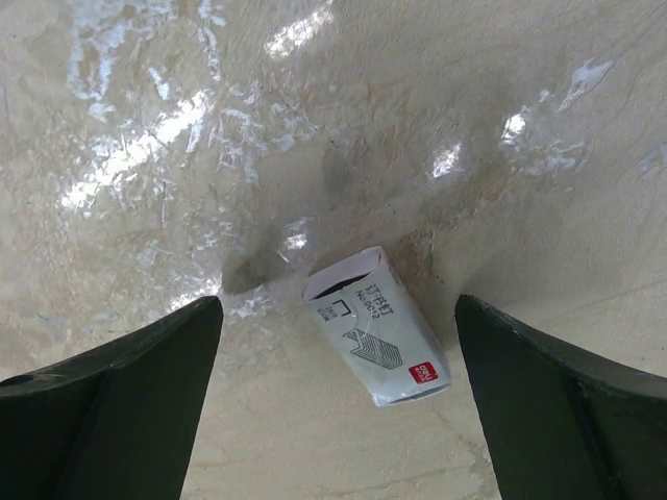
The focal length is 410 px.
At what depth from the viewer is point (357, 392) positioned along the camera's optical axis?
176 mm

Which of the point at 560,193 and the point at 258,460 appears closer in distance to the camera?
the point at 560,193

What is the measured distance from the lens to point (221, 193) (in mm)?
138

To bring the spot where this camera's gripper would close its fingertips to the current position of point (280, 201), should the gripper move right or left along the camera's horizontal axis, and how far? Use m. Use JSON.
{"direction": "left", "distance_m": 0.019}

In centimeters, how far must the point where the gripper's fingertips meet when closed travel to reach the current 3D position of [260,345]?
4.1

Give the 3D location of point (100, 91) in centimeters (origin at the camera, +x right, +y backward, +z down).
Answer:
(-7.5, -12.5, -5.1)

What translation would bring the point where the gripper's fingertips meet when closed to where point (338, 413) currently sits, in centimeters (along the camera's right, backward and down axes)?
(0.0, -3.3, 5.2)

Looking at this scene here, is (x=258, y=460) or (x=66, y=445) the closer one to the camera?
(x=66, y=445)

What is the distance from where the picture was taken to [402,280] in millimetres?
147

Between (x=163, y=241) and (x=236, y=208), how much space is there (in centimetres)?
3.2

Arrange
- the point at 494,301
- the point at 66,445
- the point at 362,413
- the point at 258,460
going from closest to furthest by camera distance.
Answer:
the point at 66,445, the point at 494,301, the point at 362,413, the point at 258,460

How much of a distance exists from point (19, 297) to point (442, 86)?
0.182 m

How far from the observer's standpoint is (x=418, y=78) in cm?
11.6

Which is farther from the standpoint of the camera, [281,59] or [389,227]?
[389,227]

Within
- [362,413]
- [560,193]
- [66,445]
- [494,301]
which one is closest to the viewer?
[66,445]

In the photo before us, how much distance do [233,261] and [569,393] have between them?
0.113 meters

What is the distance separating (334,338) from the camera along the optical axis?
14.3cm

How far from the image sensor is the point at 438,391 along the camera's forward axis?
0.149 m

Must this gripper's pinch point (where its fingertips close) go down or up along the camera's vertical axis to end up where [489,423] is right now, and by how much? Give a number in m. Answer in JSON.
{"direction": "down", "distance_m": 0.031}

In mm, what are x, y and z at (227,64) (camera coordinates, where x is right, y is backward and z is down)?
(-33, -119, -56)

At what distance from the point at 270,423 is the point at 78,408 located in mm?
131

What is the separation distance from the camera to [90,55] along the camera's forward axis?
0.396ft

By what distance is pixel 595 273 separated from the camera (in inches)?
5.49

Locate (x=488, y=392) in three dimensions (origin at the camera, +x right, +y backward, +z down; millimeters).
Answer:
(43, -119, 40)

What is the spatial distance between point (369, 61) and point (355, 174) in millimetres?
33

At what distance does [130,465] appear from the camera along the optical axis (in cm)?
8.6
